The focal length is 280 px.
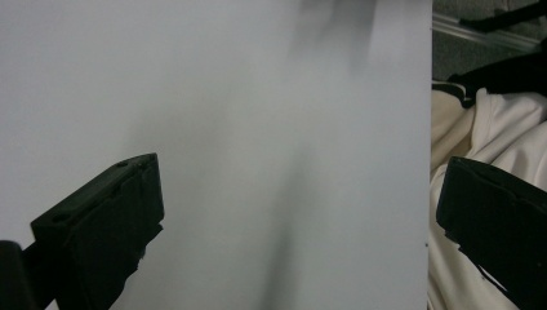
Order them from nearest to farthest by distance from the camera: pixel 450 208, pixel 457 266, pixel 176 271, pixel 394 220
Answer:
pixel 450 208
pixel 176 271
pixel 394 220
pixel 457 266

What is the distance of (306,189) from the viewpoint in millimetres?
198

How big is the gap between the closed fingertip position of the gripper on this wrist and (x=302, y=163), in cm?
9.1

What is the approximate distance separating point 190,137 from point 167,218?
0.194 feet

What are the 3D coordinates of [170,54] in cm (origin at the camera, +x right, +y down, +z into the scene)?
(-8.4, -8.2, 22.8)

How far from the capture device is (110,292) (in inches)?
2.61

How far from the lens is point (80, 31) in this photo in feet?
0.751

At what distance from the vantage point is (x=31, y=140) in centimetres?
19.2

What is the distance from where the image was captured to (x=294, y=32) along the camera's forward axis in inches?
9.79

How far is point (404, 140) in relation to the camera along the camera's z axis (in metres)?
0.219

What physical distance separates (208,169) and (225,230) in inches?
1.71

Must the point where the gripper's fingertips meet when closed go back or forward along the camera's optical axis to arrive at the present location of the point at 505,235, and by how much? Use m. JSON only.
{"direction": "back", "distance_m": 0.045}

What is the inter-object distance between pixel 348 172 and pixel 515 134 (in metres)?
0.183

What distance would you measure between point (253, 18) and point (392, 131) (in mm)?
155

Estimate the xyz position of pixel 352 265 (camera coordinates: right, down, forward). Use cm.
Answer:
(5.2, 7.2, 18.2)

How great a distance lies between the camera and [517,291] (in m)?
0.067

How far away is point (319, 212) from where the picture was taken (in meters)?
0.192

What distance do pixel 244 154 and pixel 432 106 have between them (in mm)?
212

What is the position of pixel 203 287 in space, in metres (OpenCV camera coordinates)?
(-0.043, 0.080, 0.169)

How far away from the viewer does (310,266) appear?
17.9cm

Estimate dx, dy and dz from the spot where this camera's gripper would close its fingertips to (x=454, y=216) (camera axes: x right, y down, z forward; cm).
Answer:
(4.4, 1.1, -3.1)

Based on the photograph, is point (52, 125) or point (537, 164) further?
point (537, 164)

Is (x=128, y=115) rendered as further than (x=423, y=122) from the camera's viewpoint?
No

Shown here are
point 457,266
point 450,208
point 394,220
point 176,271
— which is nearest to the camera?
point 450,208

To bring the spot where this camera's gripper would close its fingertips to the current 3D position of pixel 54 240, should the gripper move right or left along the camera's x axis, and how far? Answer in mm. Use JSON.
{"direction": "left", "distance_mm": 53}

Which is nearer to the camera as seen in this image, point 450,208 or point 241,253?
point 450,208

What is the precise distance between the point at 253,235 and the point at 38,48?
22.3cm
